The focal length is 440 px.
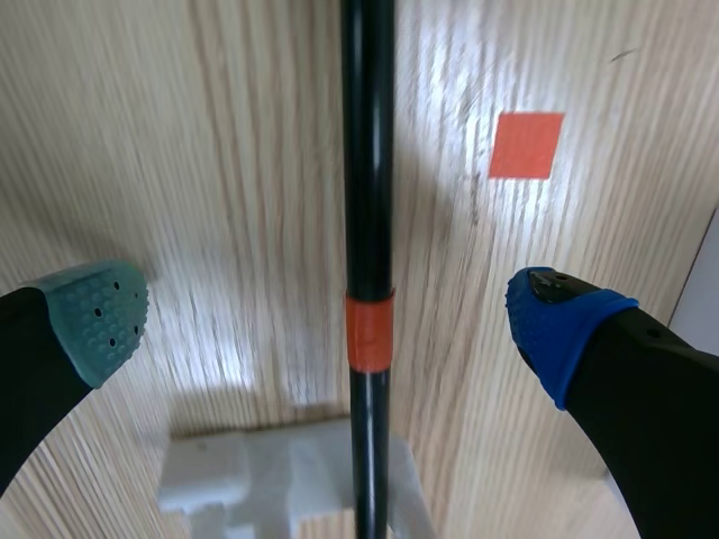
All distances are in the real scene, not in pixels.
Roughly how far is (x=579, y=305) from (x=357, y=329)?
5.1cm

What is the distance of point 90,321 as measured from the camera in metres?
0.09

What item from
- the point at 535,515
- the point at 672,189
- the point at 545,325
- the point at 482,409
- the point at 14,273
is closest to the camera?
the point at 545,325

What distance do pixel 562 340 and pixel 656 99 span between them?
85mm

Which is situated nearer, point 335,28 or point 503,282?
point 335,28

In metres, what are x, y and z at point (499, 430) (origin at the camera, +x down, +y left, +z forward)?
(0.071, -0.058, 0.191)

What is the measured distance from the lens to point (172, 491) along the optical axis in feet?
0.43

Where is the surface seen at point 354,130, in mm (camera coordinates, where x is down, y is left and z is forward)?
(-29, 3, 93)

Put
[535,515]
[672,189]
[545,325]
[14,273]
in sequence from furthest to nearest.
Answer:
[535,515] > [672,189] > [14,273] > [545,325]

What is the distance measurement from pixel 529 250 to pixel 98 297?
122 mm

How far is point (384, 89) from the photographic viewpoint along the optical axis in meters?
0.09

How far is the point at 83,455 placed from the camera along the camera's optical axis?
15.1cm

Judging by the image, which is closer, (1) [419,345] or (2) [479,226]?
(2) [479,226]

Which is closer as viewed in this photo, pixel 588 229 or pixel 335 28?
pixel 335 28

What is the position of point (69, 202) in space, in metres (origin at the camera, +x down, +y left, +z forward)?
(-0.016, 0.074, 0.107)

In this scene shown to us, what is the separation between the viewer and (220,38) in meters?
0.10

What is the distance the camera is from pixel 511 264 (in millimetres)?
145

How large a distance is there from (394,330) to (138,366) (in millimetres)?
82

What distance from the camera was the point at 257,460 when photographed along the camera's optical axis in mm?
147

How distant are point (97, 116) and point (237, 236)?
0.04m

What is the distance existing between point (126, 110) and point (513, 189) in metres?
0.10

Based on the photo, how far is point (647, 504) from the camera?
7.1 cm

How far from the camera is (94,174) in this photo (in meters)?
0.10
